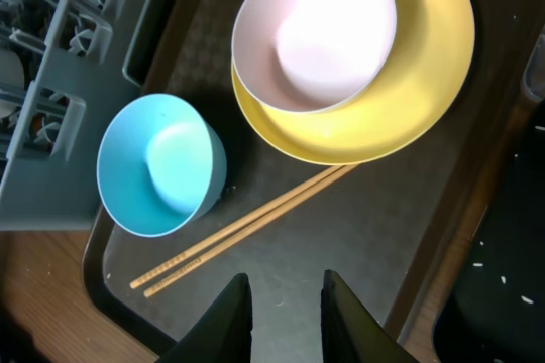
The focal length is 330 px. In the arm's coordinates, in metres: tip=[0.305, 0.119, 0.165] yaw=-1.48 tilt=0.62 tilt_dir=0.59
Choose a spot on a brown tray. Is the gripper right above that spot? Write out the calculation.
Brown tray: pixel (368, 230)
Going straight down, the gripper lands at: (351, 247)
Gap right in the picture ≈ 0.013 m
Gap up in the picture ≈ 0.014 m
Picture right, in the arm's axes = (cos(yaw), sin(yaw)) = (cos(-1.48), sin(-1.48)) = (0.091, -0.996)
Picture up, in the arm's axes = (-sin(yaw), cos(yaw)) = (0.996, 0.091)
Move = gap right × picture right + gap up × picture up = 0.013 × (0.091, -0.996) + 0.014 × (0.996, 0.091) = (0.015, -0.012) m
New position = tip + move = (0.305, 0.119) + (0.015, -0.012) = (0.320, 0.107) m
Distance to move = √(0.015² + (-0.012)²) = 0.019 m
Lined up (within 0.02 m)? 0.019 < 0.02, so yes
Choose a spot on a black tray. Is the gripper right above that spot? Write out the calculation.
Black tray: pixel (543, 215)
Going straight down, the gripper lands at: (351, 247)
Gap right in the picture ≈ 0.127 m
Gap up in the picture ≈ 0.026 m
Picture right, in the arm's axes = (cos(yaw), sin(yaw)) = (cos(-1.48), sin(-1.48)) = (0.091, -0.996)
Picture up, in the arm's axes = (-sin(yaw), cos(yaw)) = (0.996, 0.091)
Move = gap right × picture right + gap up × picture up = 0.127 × (0.091, -0.996) + 0.026 × (0.996, 0.091) = (0.037, -0.124) m
New position = tip + move = (0.305, 0.119) + (0.037, -0.124) = (0.342, -0.005) m
Distance to move = √(0.037² + (-0.124)²) = 0.129 m
Lined up (within 0.02 m)? 0.129 ≥ 0.02, so no
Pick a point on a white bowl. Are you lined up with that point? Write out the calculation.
White bowl: pixel (313, 44)
Going straight down, the gripper lands at: (351, 247)
Gap right in the picture ≈ -0.028 m
Gap up in the picture ≈ 0.169 m
Picture right, in the arm's axes = (cos(yaw), sin(yaw)) = (cos(-1.48), sin(-1.48)) = (0.091, -0.996)
Picture up, in the arm's axes = (-sin(yaw), cos(yaw)) = (0.996, 0.091)
Move = gap right × picture right + gap up × picture up = -0.028 × (0.091, -0.996) + 0.169 × (0.996, 0.091) = (0.166, 0.043) m
New position = tip + move = (0.305, 0.119) + (0.166, 0.043) = (0.471, 0.162) m
Distance to move = √(0.166² + 0.043²) = 0.171 m
Lined up (within 0.02 m)? 0.171 ≥ 0.02, so no
